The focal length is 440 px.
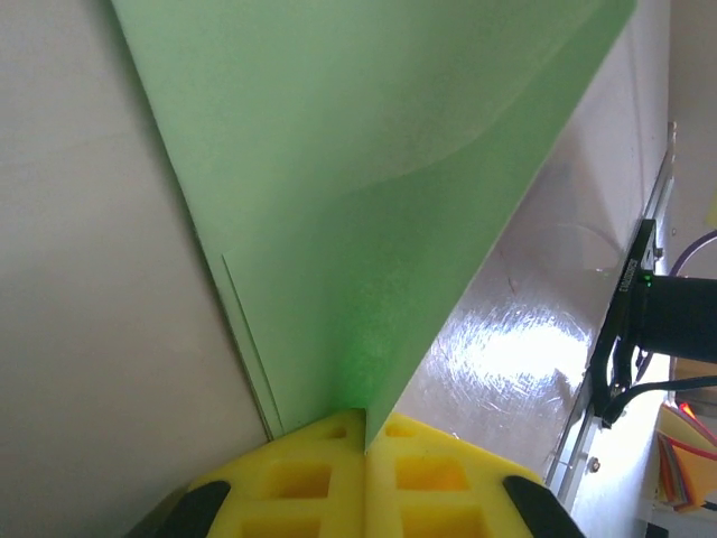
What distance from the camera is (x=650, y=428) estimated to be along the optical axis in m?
0.568

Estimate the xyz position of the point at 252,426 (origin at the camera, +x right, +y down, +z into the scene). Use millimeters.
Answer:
(-19, 29, 79)

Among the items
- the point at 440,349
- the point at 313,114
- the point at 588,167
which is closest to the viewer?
the point at 313,114

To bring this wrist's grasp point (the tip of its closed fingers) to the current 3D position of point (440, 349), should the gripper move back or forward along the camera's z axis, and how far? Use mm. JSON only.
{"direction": "forward", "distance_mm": 37}

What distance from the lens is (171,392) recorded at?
6.7 centimetres

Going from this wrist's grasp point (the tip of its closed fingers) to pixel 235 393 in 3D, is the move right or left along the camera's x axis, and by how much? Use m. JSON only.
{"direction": "left", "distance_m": 0.023}

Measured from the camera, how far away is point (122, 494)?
2.46 inches

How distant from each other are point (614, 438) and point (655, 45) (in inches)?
13.23

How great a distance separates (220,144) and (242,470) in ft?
0.166

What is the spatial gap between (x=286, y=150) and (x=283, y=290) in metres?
0.025

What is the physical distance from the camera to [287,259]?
0.264ft

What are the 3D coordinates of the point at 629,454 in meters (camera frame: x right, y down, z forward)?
(0.272, 0.187, 0.438)

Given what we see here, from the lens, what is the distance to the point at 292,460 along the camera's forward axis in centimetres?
7.2

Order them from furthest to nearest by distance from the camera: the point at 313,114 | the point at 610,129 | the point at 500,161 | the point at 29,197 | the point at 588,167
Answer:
the point at 610,129 > the point at 588,167 > the point at 500,161 > the point at 313,114 > the point at 29,197

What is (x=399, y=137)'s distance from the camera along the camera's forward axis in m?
0.096

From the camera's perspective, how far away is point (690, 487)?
0.619 meters

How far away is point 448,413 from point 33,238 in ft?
0.391

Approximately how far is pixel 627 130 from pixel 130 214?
0.352 meters

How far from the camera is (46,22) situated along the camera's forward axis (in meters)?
0.051

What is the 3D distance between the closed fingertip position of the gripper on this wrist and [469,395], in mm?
66

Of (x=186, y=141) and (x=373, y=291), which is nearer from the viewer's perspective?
(x=186, y=141)

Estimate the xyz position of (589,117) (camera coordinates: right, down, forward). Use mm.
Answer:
(124, -81, 234)

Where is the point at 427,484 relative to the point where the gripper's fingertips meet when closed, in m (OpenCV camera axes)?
(0.010, 0.001, -0.020)

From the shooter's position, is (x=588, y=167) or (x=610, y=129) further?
(x=610, y=129)

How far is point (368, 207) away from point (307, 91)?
26 millimetres

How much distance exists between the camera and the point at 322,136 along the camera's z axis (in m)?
0.084

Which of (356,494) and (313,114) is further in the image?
(313,114)
